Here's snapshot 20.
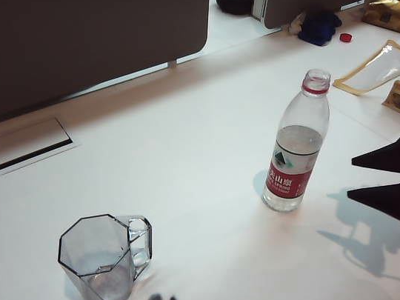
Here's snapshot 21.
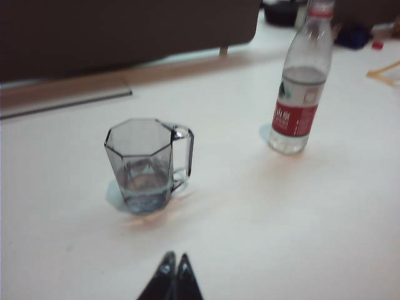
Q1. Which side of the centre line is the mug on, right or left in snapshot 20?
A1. Left

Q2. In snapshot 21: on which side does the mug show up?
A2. Left

